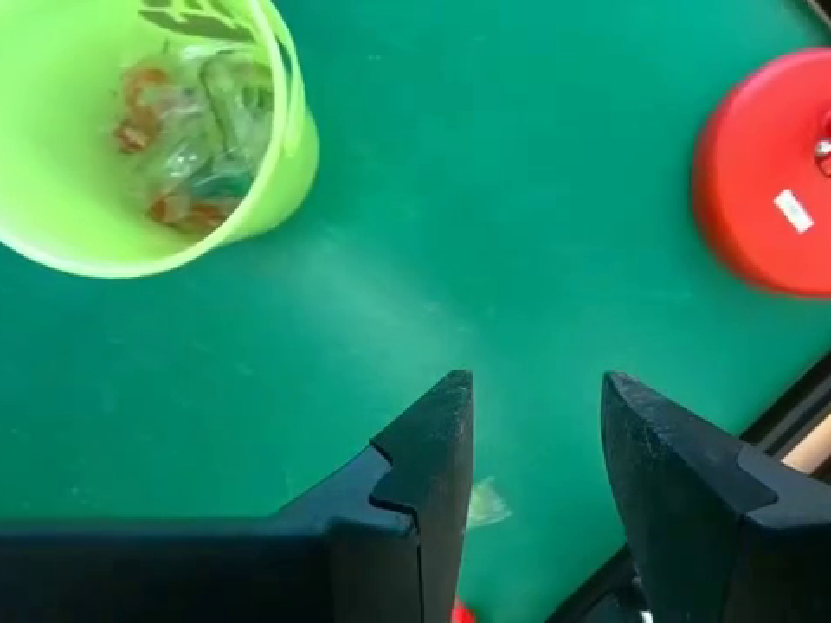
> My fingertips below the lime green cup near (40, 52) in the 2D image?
yes
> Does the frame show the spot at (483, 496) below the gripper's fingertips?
yes
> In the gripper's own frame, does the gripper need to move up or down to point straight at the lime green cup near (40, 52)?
up
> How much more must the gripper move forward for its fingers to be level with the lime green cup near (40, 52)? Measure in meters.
0.173 meters
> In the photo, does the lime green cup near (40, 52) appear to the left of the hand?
yes
